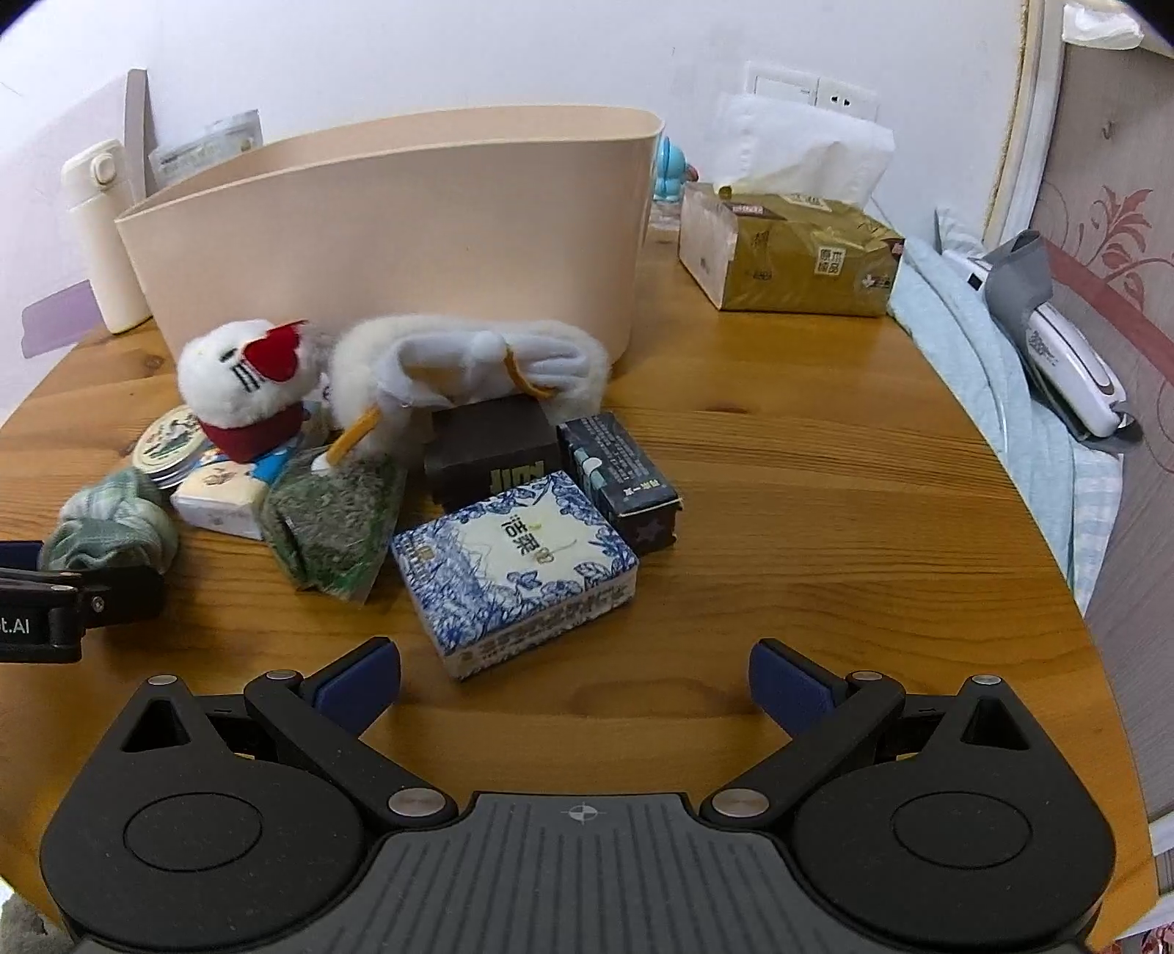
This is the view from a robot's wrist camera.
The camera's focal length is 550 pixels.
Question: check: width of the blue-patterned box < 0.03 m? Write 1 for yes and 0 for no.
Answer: 0

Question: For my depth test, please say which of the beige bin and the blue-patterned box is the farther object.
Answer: the beige bin

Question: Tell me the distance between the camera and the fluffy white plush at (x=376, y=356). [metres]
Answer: 0.159 m

